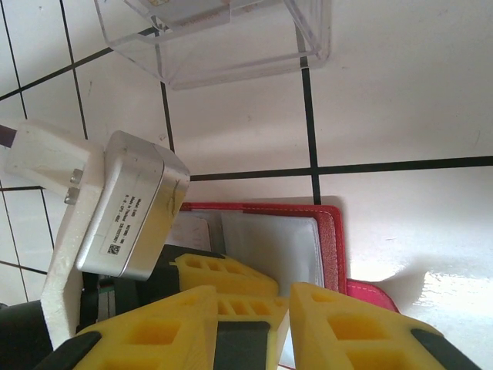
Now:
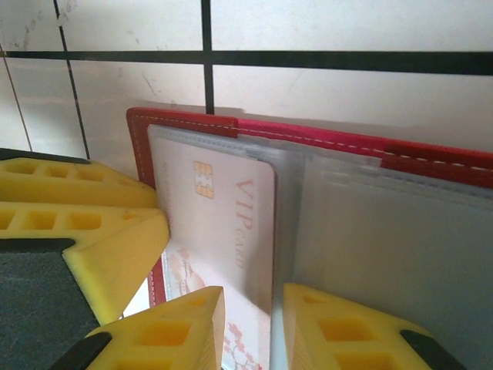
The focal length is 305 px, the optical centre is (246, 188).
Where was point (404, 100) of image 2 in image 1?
[247, 187]
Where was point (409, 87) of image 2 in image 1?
[247, 183]
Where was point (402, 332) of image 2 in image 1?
on the gripper
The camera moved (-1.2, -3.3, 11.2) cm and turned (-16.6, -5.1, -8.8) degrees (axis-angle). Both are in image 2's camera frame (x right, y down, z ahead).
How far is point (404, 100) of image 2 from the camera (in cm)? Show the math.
Same point in image 1: (247, 187)
Lens distortion: small
Corrected for the turn = (247, 187) rotated by (16.6, 5.1, 8.8) degrees = (282, 98)
Disparity in x = 282 - 404 = -122 px
Pixels from centre = 282 - 246 = 36 px
Depth = (focal length · move right - pixels from centre · move ahead) / disparity = (305 · (-1.2) - 36 · 11.2) / (-122) = (-366 - 403.2) / (-122) = -769.2 / (-122) = 6.3 cm
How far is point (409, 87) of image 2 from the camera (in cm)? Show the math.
Same point in image 1: (247, 183)
Lens distortion: small
Corrected for the turn = (247, 183) rotated by (16.6, 5.1, 8.8) degrees = (283, 94)
Disparity in x = 283 - 409 = -126 px
Pixels from centre = 283 - 246 = 37 px
Depth = (focal length · move right - pixels from centre · move ahead) / disparity = (305 · (-1.2) - 37 · 11.2) / (-126) = (-366 - 414.4) / (-126) = -780.4 / (-126) = 6.2 cm
